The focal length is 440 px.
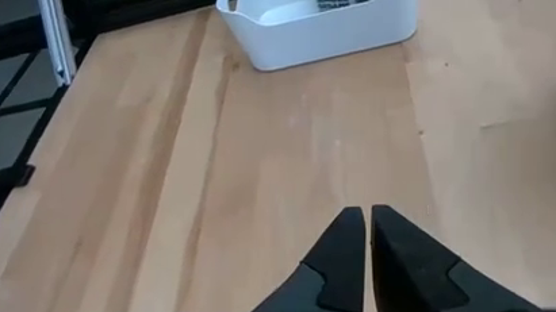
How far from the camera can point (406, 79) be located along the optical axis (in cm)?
39.7

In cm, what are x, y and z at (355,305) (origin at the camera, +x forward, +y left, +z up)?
(6.1, -1.1, -2.1)

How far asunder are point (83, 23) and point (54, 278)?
1.309 feet

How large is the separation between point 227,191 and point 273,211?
0.052 meters

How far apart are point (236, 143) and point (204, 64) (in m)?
0.152

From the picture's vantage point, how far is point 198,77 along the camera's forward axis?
0.509 metres

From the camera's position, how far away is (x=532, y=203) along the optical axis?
28.1 cm

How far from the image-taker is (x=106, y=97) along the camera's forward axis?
21.42 inches

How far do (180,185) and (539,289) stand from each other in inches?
11.58

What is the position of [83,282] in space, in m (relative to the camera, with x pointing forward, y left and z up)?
(0.370, 0.155, -0.102)

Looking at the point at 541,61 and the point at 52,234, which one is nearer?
the point at 541,61

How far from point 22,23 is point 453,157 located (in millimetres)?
691

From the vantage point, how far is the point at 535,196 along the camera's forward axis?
0.927 feet

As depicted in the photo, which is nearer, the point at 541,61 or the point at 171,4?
the point at 541,61

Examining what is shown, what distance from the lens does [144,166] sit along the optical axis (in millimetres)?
440

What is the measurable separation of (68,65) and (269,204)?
0.395 meters

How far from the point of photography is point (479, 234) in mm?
280

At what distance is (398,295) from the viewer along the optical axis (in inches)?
2.92

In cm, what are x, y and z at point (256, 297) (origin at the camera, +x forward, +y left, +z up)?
(30.9, 1.4, -9.9)

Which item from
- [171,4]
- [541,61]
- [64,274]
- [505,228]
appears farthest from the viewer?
[171,4]

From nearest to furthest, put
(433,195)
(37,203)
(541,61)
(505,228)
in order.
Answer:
(505,228) < (433,195) < (541,61) < (37,203)

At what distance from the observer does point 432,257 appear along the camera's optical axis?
0.074m

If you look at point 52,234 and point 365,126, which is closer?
point 365,126
